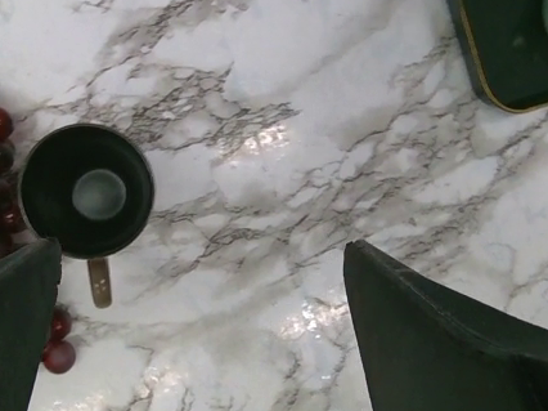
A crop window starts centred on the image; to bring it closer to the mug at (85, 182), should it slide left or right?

left

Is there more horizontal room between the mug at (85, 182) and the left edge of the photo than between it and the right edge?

no

